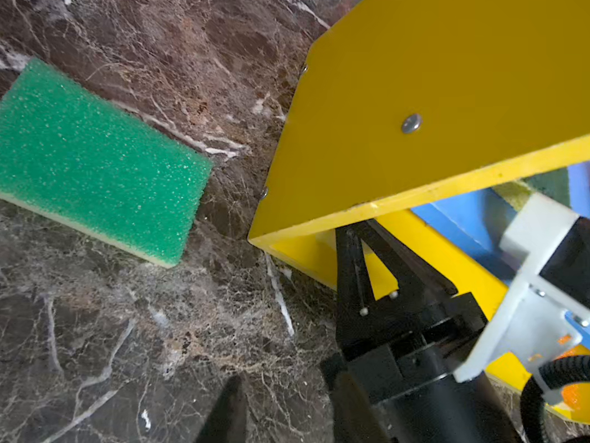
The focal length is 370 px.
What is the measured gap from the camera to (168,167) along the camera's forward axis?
228 mm

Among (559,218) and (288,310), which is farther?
(288,310)

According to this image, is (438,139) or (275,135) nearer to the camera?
(438,139)

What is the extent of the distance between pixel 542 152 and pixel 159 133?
7.81 inches

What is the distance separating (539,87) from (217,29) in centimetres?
24.3

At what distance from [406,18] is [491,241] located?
13.8cm

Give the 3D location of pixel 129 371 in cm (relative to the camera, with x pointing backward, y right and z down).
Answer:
(-21.7, -9.3, 7.7)

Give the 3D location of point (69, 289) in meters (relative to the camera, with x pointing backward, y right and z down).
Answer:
(-0.204, -0.122, 0.033)

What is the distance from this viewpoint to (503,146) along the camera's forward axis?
0.14 meters

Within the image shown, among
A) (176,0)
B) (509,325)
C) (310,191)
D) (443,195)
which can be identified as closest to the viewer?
(443,195)

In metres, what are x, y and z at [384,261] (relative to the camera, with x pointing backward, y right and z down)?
(-0.224, 0.052, 0.020)

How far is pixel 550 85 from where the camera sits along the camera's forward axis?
0.13m

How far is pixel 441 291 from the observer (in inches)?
8.23

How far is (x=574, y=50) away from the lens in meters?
0.13

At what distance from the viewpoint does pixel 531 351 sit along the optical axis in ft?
0.62

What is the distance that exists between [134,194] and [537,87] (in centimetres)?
20.1

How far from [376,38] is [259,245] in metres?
0.16

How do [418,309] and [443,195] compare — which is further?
[418,309]

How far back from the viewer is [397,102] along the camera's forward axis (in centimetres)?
20.1

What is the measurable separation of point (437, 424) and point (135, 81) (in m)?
0.26

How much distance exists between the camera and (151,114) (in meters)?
0.25

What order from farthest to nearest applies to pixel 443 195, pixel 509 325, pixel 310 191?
pixel 310 191 > pixel 509 325 > pixel 443 195

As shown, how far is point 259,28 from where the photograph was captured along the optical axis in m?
0.32
